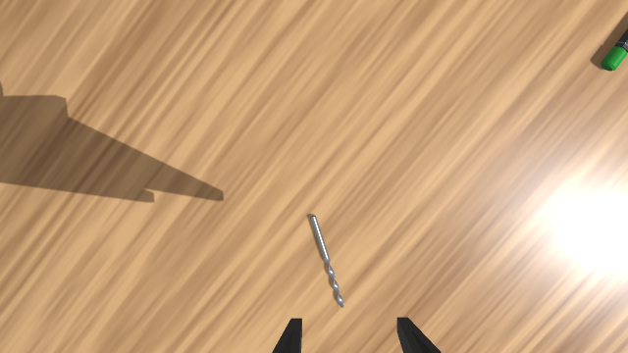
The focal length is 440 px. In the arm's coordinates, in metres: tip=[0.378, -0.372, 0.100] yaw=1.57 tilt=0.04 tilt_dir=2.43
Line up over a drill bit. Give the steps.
Drill bit: at (326, 258)
Going straight down, the gripper lands at: (331, 243)
Gap right in the image ~ -0.003 m
Gap up in the image ~ -0.007 m
Image right, in the arm's axes = (cos(yaw), sin(yaw)) = (cos(1.57), sin(1.57)) = (0.001, 1.000)
Image up, in the arm's axes = (-sin(yaw), cos(yaw)) = (-1.000, 0.001)
Move = gap right * image right + gap up * image up = -0.003 * (0.001, 1.000) + (-0.007) * (-1.000, 0.001) = (0.007, -0.003) m
Goal = tip + move = (0.378, -0.372) + (0.007, -0.003) = (0.385, -0.375) m
Distance to move = sqrt(0.007**2 + (-0.003)**2) = 0.008 m
Lined up already (within 0.02 m)? 0.008 < 0.02, so yes
